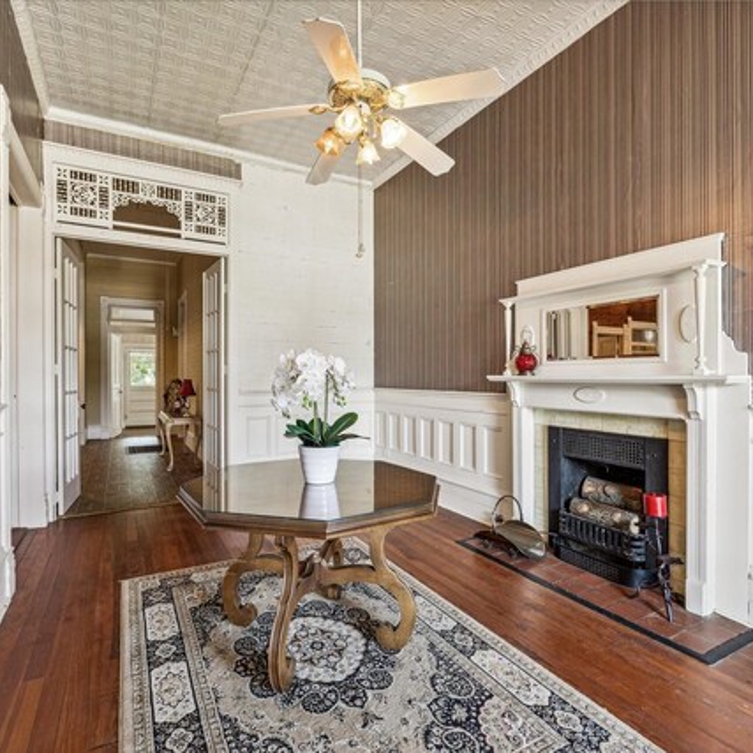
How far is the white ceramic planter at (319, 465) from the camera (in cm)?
198.5
